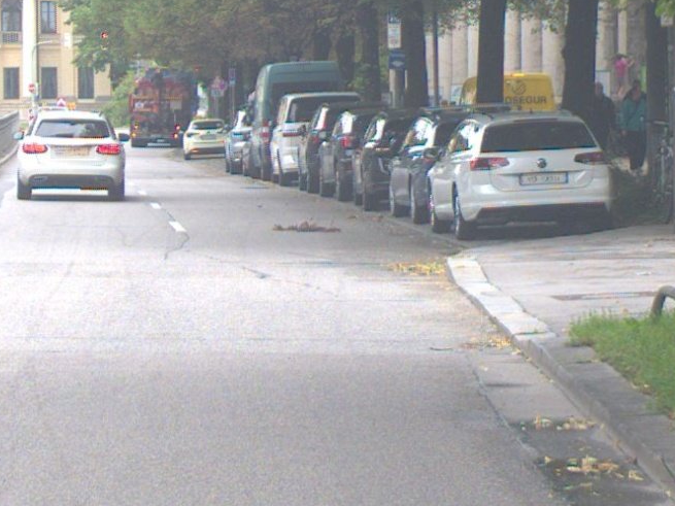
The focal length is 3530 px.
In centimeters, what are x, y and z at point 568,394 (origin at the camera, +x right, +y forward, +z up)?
(125, 1929, -76)

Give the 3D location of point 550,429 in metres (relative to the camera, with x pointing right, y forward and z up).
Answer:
(1.04, 17.43, -0.86)

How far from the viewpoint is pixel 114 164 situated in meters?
57.0

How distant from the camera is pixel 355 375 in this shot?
20275mm

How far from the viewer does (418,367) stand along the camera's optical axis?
21.0 m

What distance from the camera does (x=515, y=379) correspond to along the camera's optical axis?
20.2 meters

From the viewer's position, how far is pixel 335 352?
73.5 feet

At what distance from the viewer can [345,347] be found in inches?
905

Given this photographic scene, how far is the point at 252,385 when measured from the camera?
1947 cm

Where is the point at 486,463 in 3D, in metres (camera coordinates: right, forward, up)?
(0.66, 15.64, -0.92)

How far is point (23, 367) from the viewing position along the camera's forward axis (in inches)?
815

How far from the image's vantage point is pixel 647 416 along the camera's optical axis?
16922 millimetres
